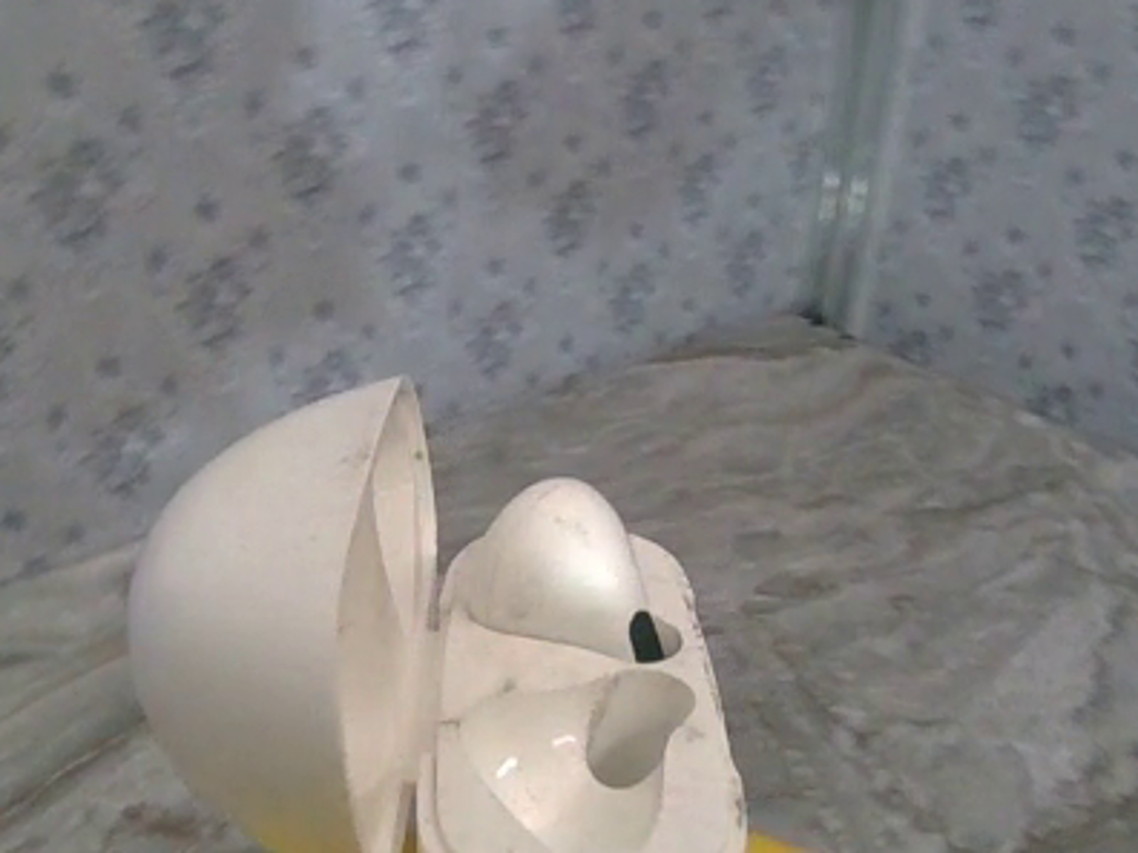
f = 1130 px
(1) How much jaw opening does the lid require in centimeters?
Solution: 1.9 cm
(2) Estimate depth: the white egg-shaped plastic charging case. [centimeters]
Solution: 7.5 cm
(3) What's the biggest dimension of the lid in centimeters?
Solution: 2.9 cm
